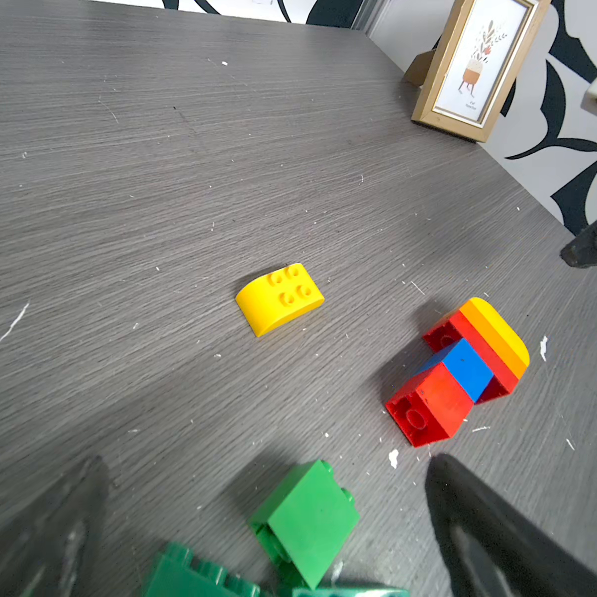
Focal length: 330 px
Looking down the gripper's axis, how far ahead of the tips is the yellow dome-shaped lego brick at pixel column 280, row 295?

5.5 in in the pointing direction.

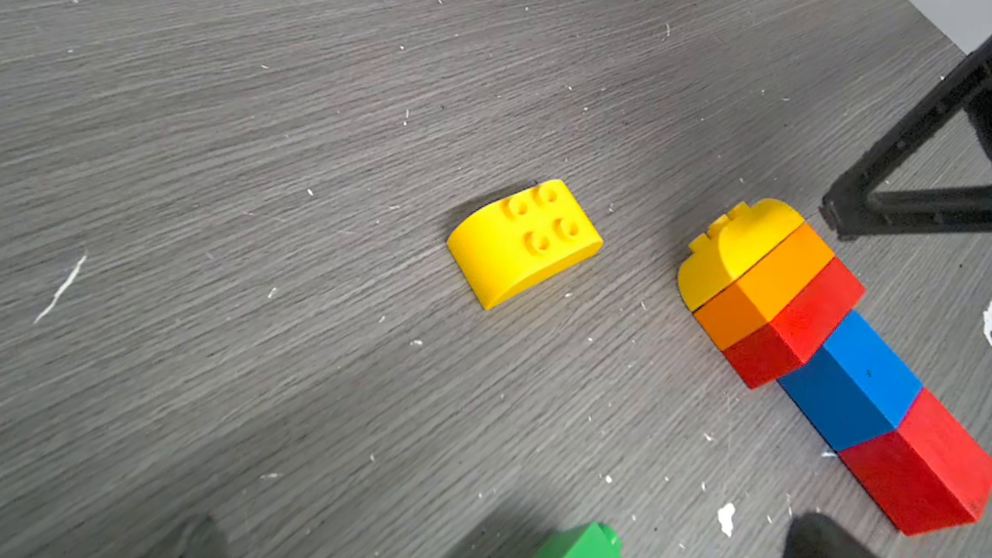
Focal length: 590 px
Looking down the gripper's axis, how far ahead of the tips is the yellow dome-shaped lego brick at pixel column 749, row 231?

6.4 in in the pointing direction.

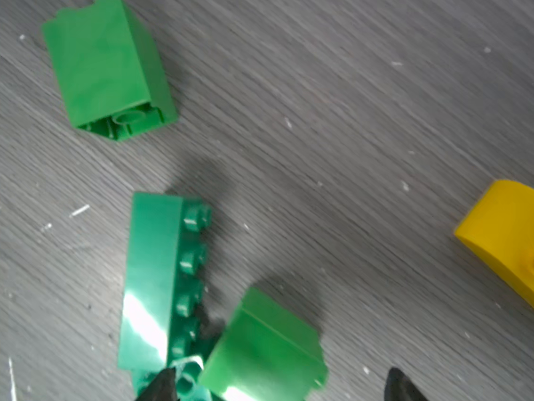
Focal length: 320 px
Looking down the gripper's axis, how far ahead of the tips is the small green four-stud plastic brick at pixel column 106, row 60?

2.5 in in the pointing direction.

